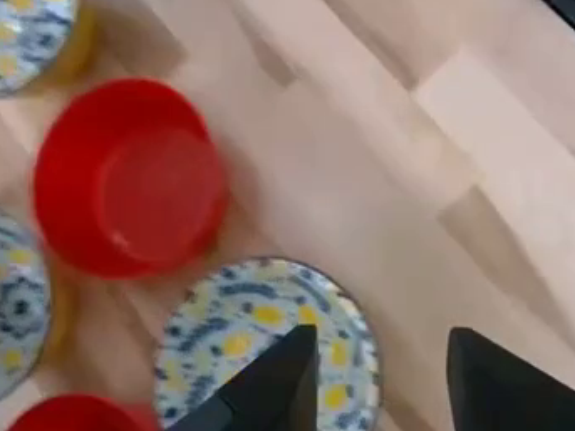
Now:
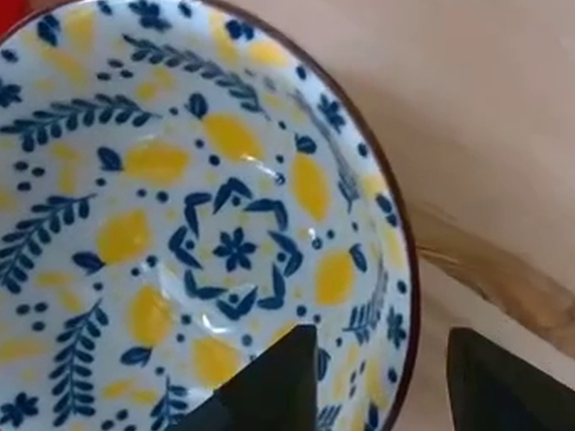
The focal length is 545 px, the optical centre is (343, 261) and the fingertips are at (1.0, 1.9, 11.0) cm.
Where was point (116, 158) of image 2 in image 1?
[250, 308]
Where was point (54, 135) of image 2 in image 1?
[233, 292]
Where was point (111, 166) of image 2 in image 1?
[246, 310]
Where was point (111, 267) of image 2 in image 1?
[223, 357]
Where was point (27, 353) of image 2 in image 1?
[179, 388]
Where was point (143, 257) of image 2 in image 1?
[240, 356]
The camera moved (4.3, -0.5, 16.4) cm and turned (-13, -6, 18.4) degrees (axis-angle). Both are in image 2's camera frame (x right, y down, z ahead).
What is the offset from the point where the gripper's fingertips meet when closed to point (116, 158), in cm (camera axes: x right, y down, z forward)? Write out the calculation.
In image 1: (250, 308)
Lens distortion: small
Without the rotation = (250, 308) rotated by (13, 6, -18.4) degrees = (307, 204)
Disparity in x = 307 - 116 = 191 px
Pixels from centre = 307 - 343 = -36 px
Depth = (focal length × move right - pixels from centre × move ahead) / disparity = (545 × 4.3 - (-36) × 16.4) / 191 = (2343.5 - (-590.4)) / 191 = 2933.9 / 191 = 15.4 cm
Right of the camera = (x - centre x) × depth / focal length = (116 - 343) × 15.4 / 545 = -6.4 cm
Down from the camera = (y - centre y) × depth / focal length = (158 - 261) × 15.4 / 545 = -2.9 cm
From the fingertips = (right, down, depth) - fingertips = (-6.4, -2.9, 15.4) - (1.0, 1.9, 11.0) = (-7.4, -4.8, 4.4) cm
Is that point where the fingertips would close? no
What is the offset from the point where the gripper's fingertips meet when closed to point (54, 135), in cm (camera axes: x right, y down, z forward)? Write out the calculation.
In image 1: (233, 292)
Lens distortion: small
Without the rotation = (233, 292) rotated by (13, 6, -18.4) degrees = (286, 194)
Disparity in x = 286 - 54 = 232 px
Pixels from centre = 286 - 343 = -57 px
Depth = (focal length × move right - pixels from centre × move ahead) / disparity = (545 × 4.3 - (-57) × 16.4) / 232 = (2343.5 - (-934.8)) / 232 = 3278.3 / 232 = 14.1 cm
Right of the camera = (x - centre x) × depth / focal length = (54 - 343) × 14.1 / 545 = -7.5 cm
Down from the camera = (y - centre y) × depth / focal length = (135 - 261) × 14.1 / 545 = -3.3 cm
From the fingertips = (right, down, depth) - fingertips = (-7.5, -3.3, 14.1) - (1.0, 1.9, 11.0) = (-8.5, -5.2, 3.1) cm
Is that point where the fingertips would close? no
